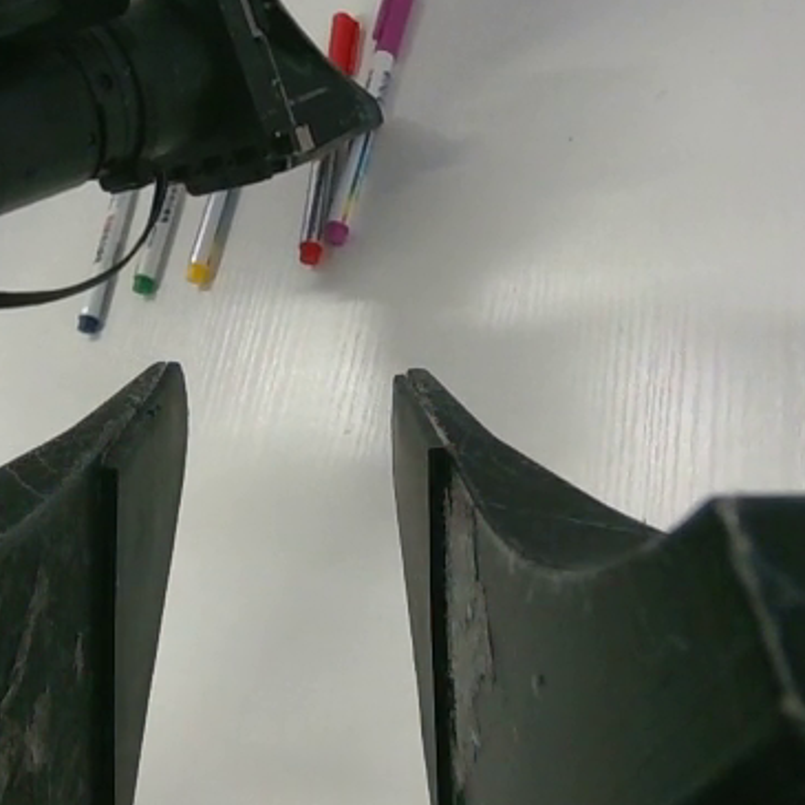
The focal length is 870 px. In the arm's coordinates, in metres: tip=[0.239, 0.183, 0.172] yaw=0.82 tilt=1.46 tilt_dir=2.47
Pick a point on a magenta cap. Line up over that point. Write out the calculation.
Magenta cap: at (398, 1)
Spot straight below the gripper: (619, 566)
Offset right in the image ≈ -0.054 m
Offset up in the image ≈ 0.273 m
Image right, in the arm's axes = (cos(yaw), sin(yaw)) = (cos(0.82), sin(0.82)) = (0.682, 0.731)
Image up, in the arm's axes = (-sin(yaw), cos(yaw)) = (-0.731, 0.682)
Move = offset right · image right + offset up · image up = -0.054 · (0.682, 0.731) + 0.273 · (-0.731, 0.682) = (-0.236, 0.147) m
New position = tip + move = (0.239, 0.183) + (-0.236, 0.147) = (0.003, 0.330) m
Length of the move = √((-0.236)² + 0.147²) = 0.278 m
Lined up before moving (within 0.02 m)? 0.278 ≥ 0.02, so no
